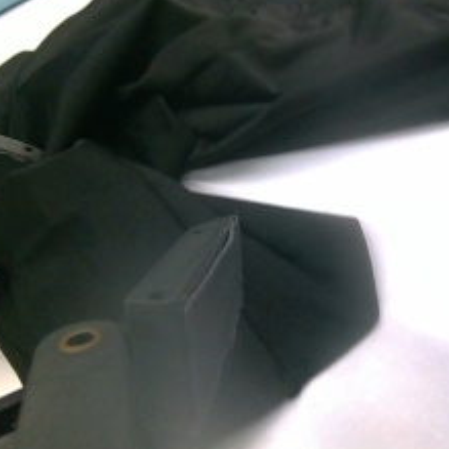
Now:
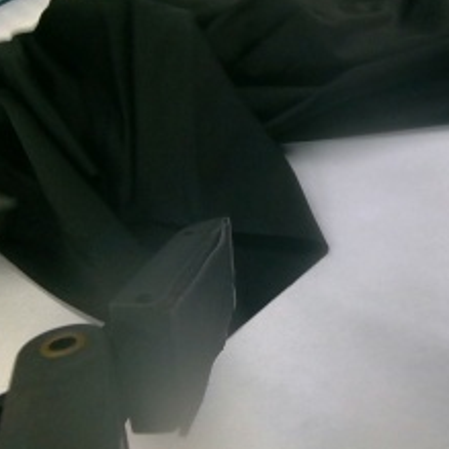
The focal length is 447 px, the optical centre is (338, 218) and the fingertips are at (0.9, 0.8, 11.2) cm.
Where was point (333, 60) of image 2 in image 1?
[283, 75]
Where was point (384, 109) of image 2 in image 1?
[337, 119]
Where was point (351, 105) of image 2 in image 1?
[304, 118]
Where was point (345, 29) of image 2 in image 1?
[295, 44]
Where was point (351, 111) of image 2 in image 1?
[305, 124]
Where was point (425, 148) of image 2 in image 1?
[380, 154]
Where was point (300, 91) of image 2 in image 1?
[251, 107]
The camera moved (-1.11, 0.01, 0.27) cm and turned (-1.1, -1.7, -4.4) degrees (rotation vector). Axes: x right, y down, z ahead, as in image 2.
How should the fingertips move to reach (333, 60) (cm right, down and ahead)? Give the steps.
Match in image 1: (283, 75)
Lens distortion: small
Without the rotation = (283, 75) rotated by (1.1, 1.7, 4.4) degrees = (308, 63)
Disparity in x = 308 - 333 = -25 px
Pixels from centre = 308 - 338 = -30 px
Depth = (focal length · move right - pixels from centre · move ahead) / disparity = (447 · (-1.11) - (-30) · 0.27) / (-25) = (-496.17 - (-8.1)) / (-25) = -488.07 / (-25) = 19.5 cm
Right of the camera = (x - centre x) · depth / focal length = (333 - 338) · 19.5 / 447 = -0.2 cm
Down from the camera = (y - centre y) · depth / focal length = (60 - 218) · 19.5 / 447 = -6.9 cm
Offset = (right, down, depth) - fingertips = (-0.2, -6.9, 19.5) - (0.9, 0.8, 11.2) = (-1.1, -7.7, 8.3) cm
Between the fingers? no
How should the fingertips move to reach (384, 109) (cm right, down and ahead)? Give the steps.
Match in image 1: (337, 119)
Lens distortion: small
Without the rotation = (337, 119) rotated by (1.1, 1.7, 4.4) degrees = (358, 111)
Disparity in x = 358 - 384 = -26 px
Pixels from centre = 358 - 338 = 20 px
Depth = (focal length · move right - pixels from centre · move ahead) / disparity = (447 · (-1.11) - 20 · 0.27) / (-26) = (-496.17 - 5.4) / (-26) = -501.57 / (-26) = 19.3 cm
Right of the camera = (x - centre x) · depth / focal length = (384 - 338) · 19.3 / 447 = 2.0 cm
Down from the camera = (y - centre y) · depth / focal length = (109 - 218) · 19.3 / 447 = -4.7 cm
Offset = (right, down, depth) - fingertips = (2.0, -4.7, 19.3) - (0.9, 0.8, 11.2) = (1.1, -5.5, 8.1) cm
Between the fingers? no
